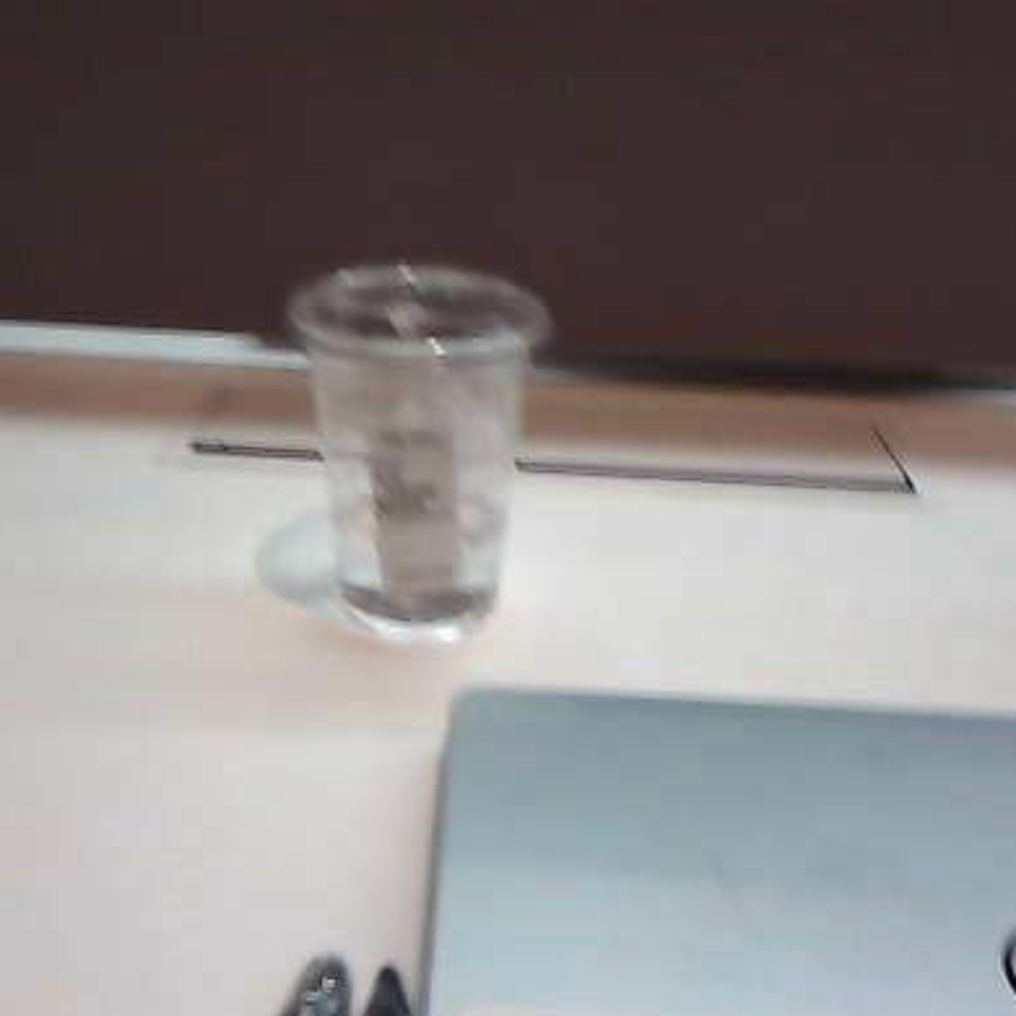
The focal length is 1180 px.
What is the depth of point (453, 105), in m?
0.632
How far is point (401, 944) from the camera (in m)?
0.323
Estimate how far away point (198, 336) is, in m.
0.716
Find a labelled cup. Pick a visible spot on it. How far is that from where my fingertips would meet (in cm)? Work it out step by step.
Where the fingertips would meet: pixel (358, 1011), depth ≈ 9.5 cm
Labelled cup: pixel (414, 445), depth ≈ 41.5 cm
Ahead = object depth − fingertip depth = 41.5 − 9.5 = 32.0 cm
Right of the fingertips ≈ -1.2 cm
Down from the fingertips ≈ -7.1 cm
Straight-line distance = √(ahead² + right² + down²) = √(32.0² + (-1.2)² + (-7.1)²) = 32.8 cm
